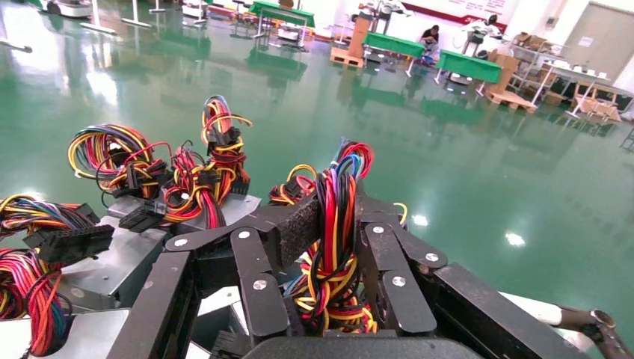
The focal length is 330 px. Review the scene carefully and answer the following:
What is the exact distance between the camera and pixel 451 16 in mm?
6026

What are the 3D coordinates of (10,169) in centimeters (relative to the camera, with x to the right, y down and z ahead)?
(-172.4, -7.5, 180.1)

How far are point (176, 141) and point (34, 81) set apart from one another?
59.88 inches

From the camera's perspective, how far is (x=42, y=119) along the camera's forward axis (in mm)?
2265

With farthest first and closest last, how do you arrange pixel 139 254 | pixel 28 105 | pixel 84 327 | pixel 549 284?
1. pixel 28 105
2. pixel 549 284
3. pixel 139 254
4. pixel 84 327

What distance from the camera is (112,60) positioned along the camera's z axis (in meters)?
3.443

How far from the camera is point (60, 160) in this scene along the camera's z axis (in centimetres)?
194.2

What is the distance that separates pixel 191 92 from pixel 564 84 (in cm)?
585.4

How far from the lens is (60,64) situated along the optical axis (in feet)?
10.175

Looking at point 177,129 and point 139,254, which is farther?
point 177,129

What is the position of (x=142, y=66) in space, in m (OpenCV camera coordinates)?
(-1.889, -1.237, 3.452)

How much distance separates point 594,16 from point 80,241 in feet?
25.043

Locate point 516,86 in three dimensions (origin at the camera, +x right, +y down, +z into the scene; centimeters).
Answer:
(338.2, -165.4, 554.3)

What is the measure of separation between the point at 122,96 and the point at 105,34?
2.044 metres

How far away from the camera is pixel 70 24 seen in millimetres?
4219

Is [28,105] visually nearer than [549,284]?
No

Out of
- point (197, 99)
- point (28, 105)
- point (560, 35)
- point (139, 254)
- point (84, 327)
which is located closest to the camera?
point (84, 327)

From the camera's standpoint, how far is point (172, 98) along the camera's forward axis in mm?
2959

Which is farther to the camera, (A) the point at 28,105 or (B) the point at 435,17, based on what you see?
(B) the point at 435,17

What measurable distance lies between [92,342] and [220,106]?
30.3 centimetres

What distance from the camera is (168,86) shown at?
3.173 m

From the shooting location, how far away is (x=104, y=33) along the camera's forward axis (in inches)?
163.83

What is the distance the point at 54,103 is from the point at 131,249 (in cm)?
294.0
